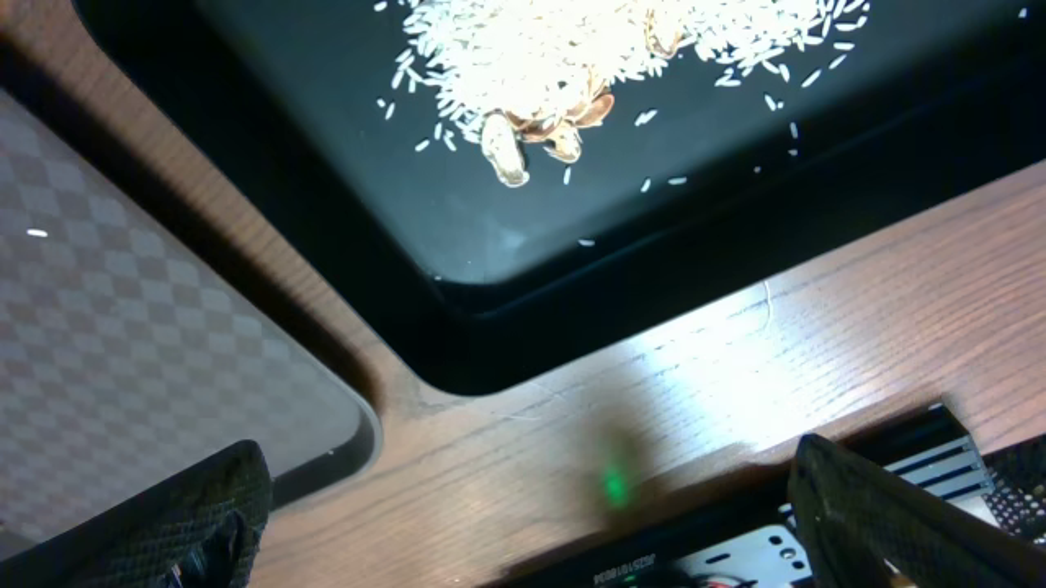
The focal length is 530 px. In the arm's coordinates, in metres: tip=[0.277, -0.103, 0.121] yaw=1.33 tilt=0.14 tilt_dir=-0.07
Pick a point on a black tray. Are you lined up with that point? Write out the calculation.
Black tray: pixel (445, 250)
Where the gripper would land: (511, 198)
Gap right in the picture ≈ -0.028 m
Gap up in the picture ≈ -0.024 m
Picture right, in the arm's axes = (cos(yaw), sin(yaw)) = (cos(1.33), sin(1.33)) = (0.238, 0.971)
Picture up, in the arm's axes = (-sin(yaw), cos(yaw)) = (-0.971, 0.238)
Move = gap right * picture right + gap up * picture up = -0.028 * (0.238, 0.971) + (-0.024) * (-0.971, 0.238) = (0.017, -0.033) m
Target = tip + move = (0.277, -0.103) + (0.017, -0.033) = (0.294, -0.136) m
Length of the move = sqrt(0.017^2 + (-0.033)^2) = 0.037 m
Lined up (within 0.02 m)? 0.037 >= 0.02, so no
